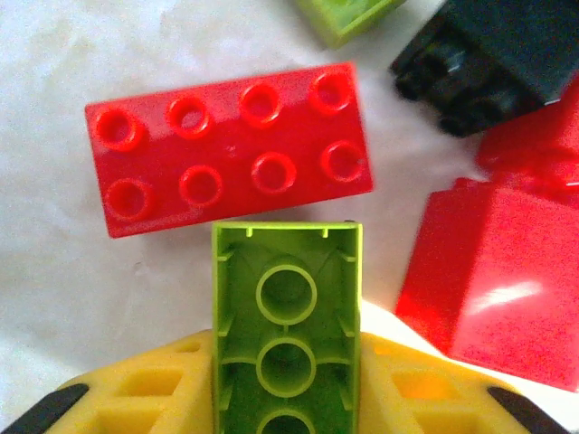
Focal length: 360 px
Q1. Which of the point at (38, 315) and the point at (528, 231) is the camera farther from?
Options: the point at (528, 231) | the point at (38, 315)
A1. the point at (38, 315)

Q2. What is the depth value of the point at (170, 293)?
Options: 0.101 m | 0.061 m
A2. 0.101 m

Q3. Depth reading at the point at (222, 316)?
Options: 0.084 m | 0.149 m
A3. 0.084 m

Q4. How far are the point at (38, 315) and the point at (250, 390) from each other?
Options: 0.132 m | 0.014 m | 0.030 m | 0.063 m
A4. 0.063 m

